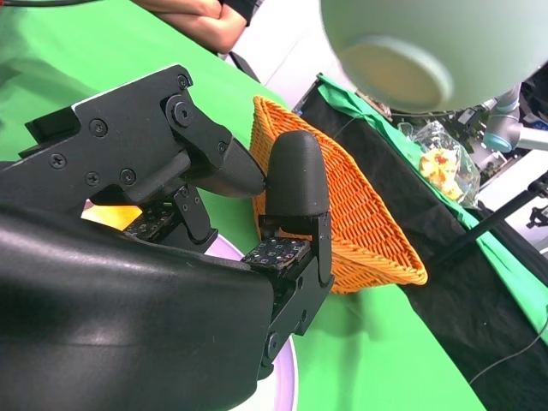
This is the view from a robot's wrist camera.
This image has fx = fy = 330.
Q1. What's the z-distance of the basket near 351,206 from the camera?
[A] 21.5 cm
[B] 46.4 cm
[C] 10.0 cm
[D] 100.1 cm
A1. B

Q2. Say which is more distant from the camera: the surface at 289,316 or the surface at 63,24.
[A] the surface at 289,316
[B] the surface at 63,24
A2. B

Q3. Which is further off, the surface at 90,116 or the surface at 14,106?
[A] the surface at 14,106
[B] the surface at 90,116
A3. A

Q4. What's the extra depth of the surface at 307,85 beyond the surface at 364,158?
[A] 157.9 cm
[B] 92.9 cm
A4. A

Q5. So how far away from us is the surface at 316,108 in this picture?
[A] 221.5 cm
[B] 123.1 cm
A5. B

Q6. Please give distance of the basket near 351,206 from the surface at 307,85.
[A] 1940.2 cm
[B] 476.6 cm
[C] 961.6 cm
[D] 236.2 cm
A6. D

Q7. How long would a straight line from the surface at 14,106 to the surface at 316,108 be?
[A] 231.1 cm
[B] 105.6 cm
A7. B

